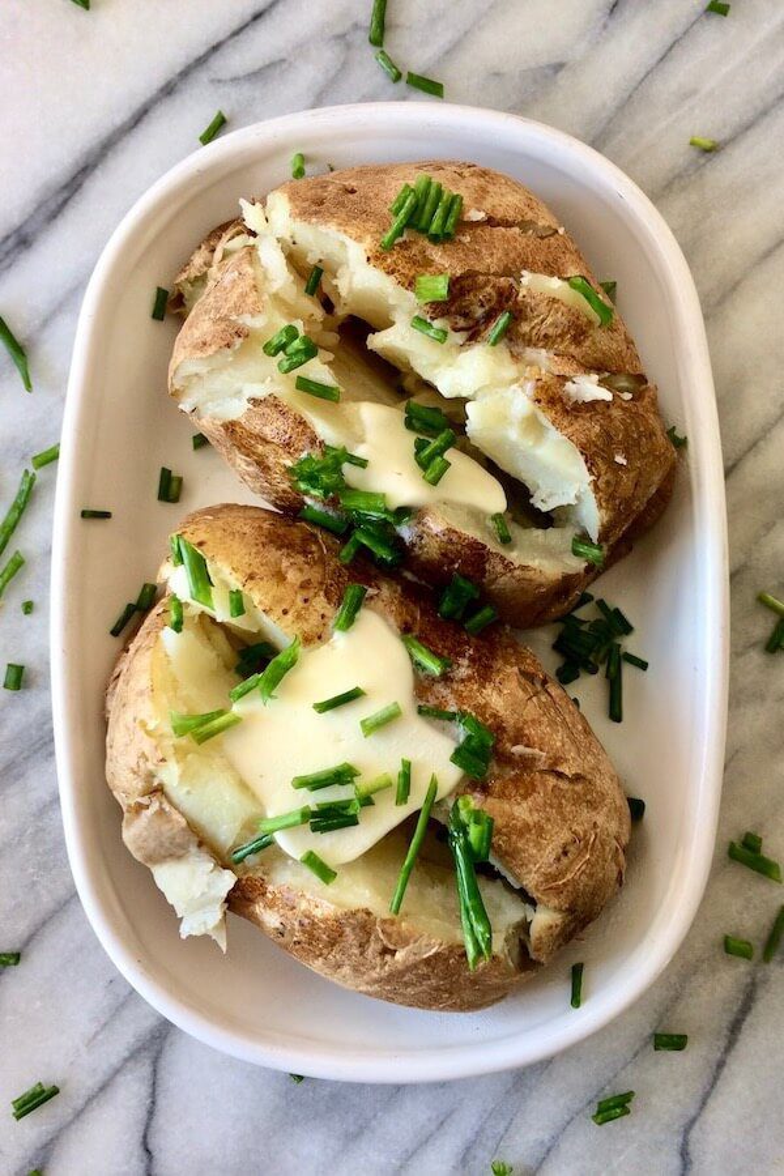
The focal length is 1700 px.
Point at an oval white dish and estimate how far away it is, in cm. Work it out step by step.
Position in the image: (647, 593)
Opposite edges: (353, 110), (418, 1077)
Apparent size = sqrt((418 - 353)^2 + (1077 - 110)^2) = 969 px
Actual size: about 23.4 cm
Distance = focal length * actual size / apparent size = 1700 * 23.4 / 969 = 41.1 cm
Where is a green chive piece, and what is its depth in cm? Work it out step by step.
Position in the image: (414, 847)
Opposite edges: (392, 914), (435, 778)
Apparent size = sqrt((435 - 392)^2 + (914 - 778)^2) = 143 px
Actual size: about 3.1 cm
Distance = focal length * actual size / apparent size = 1700 * 3.1 / 143 = 36.9 cm
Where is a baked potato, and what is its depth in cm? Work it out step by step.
Position in the image: (365, 725)
Opposite edges: (145, 620), (580, 929)
Apparent size = sqrt((580 - 145)^2 + (929 - 620)^2) = 534 px
Actual size: about 11.7 cm
Distance = focal length * actual size / apparent size = 1700 * 11.7 / 534 = 37.2 cm
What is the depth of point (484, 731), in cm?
36.8
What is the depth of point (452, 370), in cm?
37.2
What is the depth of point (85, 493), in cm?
41.3
